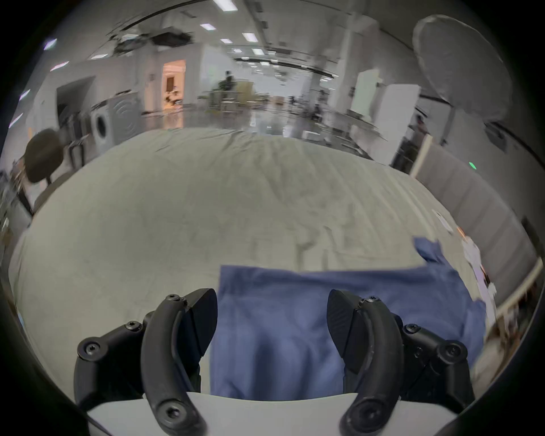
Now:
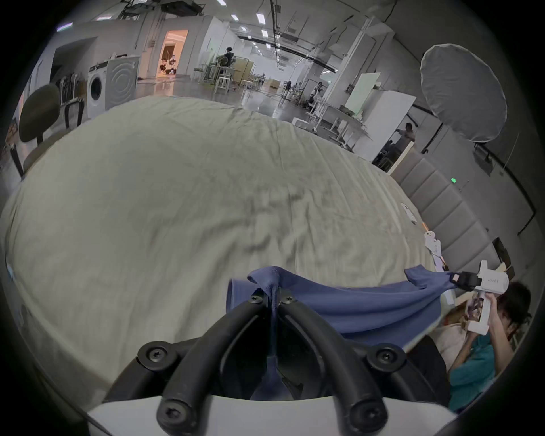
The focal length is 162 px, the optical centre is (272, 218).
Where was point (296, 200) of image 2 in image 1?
[308, 247]
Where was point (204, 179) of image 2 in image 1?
[182, 237]
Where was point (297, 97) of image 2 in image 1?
[304, 110]
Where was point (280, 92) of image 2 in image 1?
[286, 108]
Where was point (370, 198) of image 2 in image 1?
[401, 216]
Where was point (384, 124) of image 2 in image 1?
[395, 122]
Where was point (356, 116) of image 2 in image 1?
[365, 118]
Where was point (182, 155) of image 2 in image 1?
[162, 204]
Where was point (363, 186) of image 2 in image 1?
[391, 201]
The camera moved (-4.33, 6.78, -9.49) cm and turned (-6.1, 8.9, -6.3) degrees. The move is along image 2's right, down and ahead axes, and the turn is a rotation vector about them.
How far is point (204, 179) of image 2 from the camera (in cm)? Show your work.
Same point in image 1: (182, 237)
Lens distortion: too large to triangulate
Depth by eye ≈ 30.5 cm
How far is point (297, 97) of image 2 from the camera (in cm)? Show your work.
Same point in image 1: (304, 110)
Lens distortion: too large to triangulate
Depth by eye ≈ 571.0 cm
